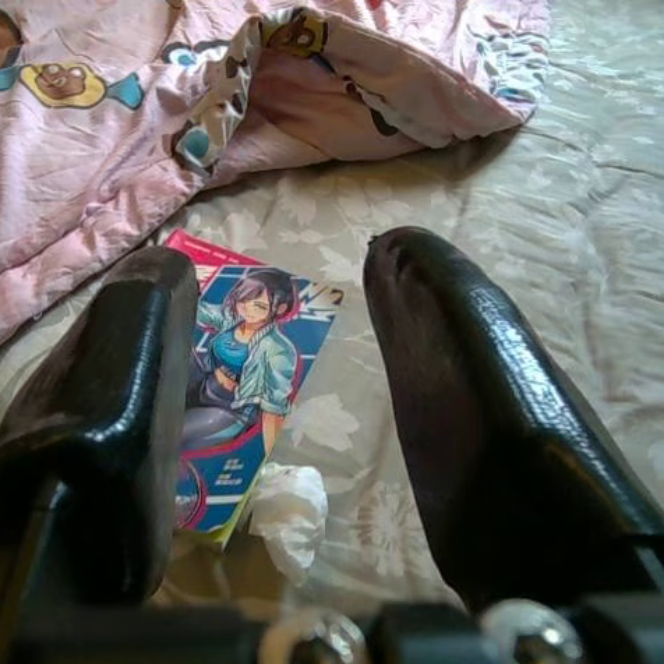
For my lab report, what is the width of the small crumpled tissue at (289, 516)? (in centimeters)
4.4 centimeters
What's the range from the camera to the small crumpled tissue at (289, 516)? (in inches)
12.8 inches
